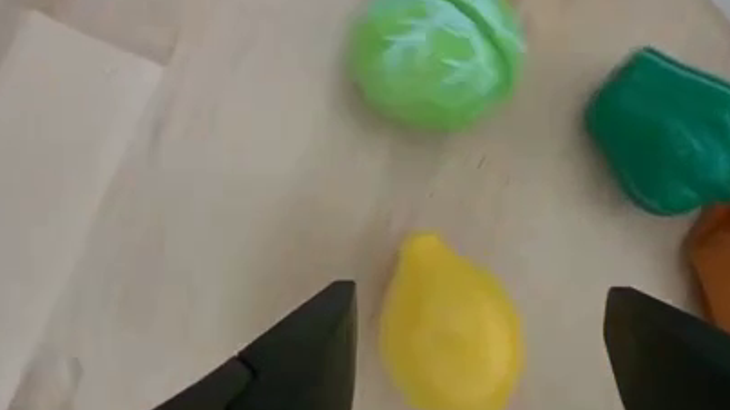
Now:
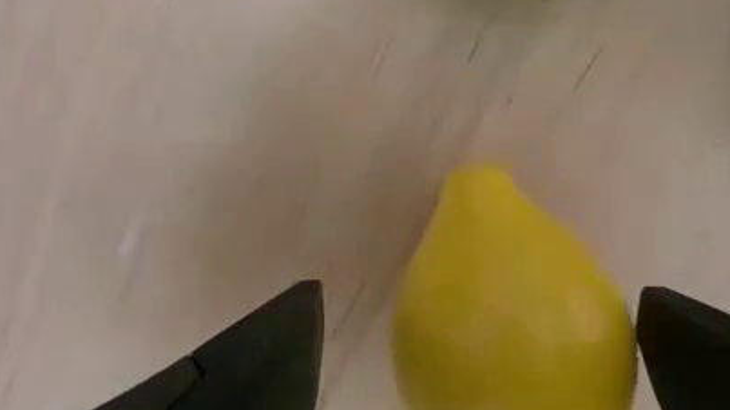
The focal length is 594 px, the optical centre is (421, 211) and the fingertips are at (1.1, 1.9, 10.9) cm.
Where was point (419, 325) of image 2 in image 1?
[395, 332]
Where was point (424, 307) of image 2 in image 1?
[397, 321]
